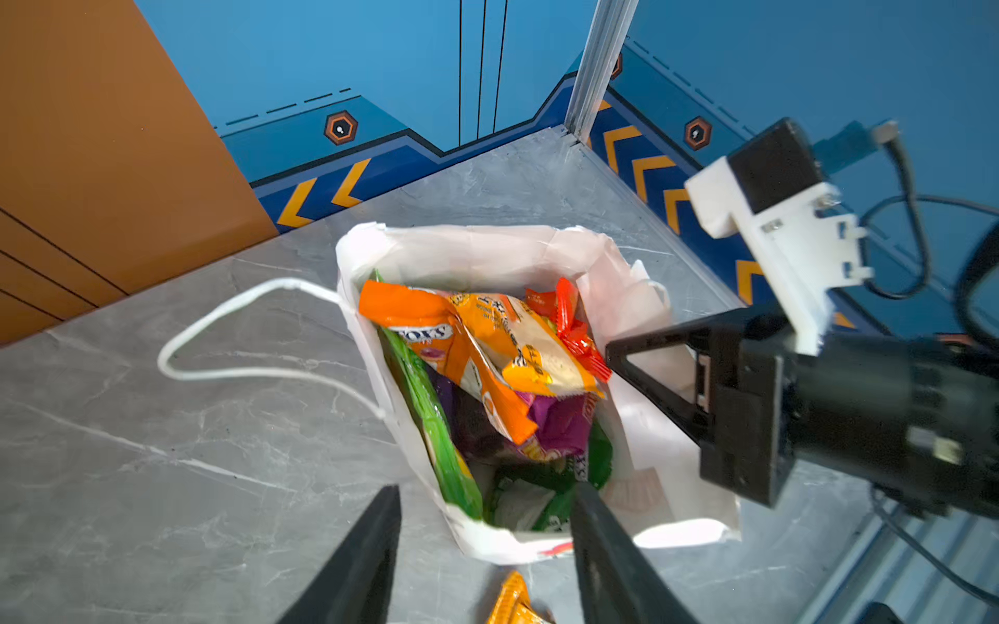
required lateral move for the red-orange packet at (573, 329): Right.
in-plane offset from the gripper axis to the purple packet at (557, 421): Right: 6 cm / down: 11 cm.
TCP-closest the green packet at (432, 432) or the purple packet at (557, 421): The green packet.
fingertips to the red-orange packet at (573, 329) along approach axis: 16 cm.
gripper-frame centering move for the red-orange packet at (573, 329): Right: 6 cm / down: 4 cm.
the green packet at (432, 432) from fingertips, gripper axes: Left: 3 cm / down: 7 cm / forward: 10 cm.
